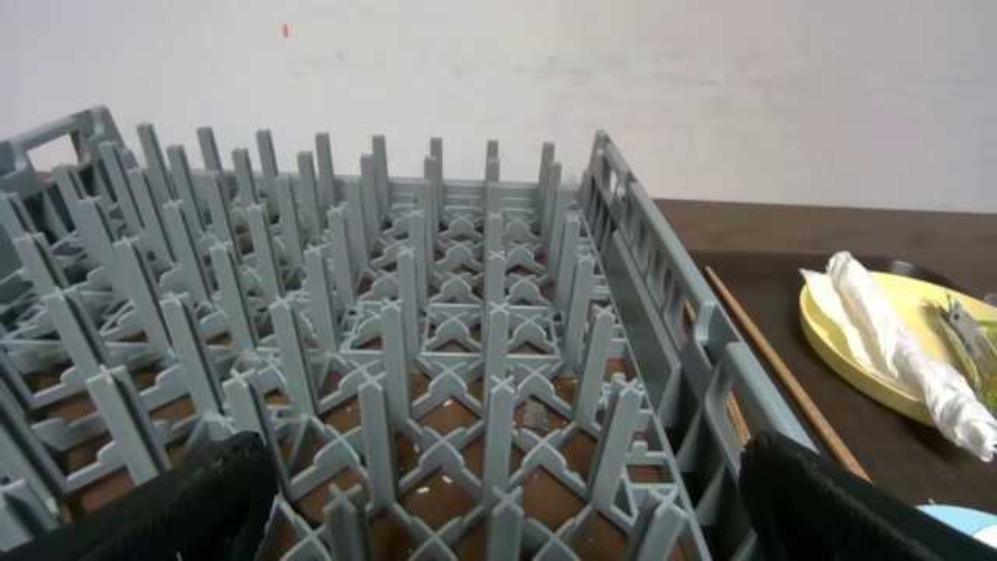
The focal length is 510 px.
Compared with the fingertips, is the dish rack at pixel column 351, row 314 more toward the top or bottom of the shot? top
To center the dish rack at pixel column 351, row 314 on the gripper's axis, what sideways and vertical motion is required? 4.3 inches to the left, then 4.4 inches down
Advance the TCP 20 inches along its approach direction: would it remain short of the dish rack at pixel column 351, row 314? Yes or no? no
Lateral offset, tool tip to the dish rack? 4.3 inches to the left
